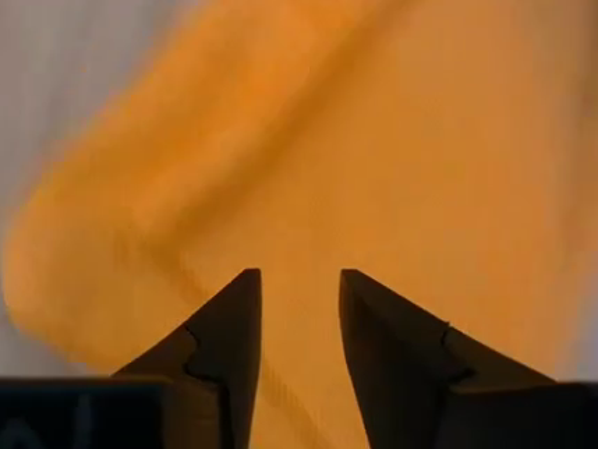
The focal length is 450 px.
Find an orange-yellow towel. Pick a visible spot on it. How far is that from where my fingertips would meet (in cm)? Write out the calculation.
Where the fingertips would meet: at (309, 296), depth ≈ 11.0 cm
Orange-yellow towel: at (386, 122), depth ≈ 17.1 cm
Forward = object depth - fingertip depth = 17.1 - 11.0 = 6.1 cm
Right of the fingertips ≈ 3.5 cm
Down from the fingertips ≈ -5.5 cm
Total distance = √(forward² + right² + down²) = √(6.1² + 3.5² + (-5.5)²) = 8.9 cm
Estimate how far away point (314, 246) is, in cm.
16.0
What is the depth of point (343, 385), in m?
0.156
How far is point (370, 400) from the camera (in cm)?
8.5
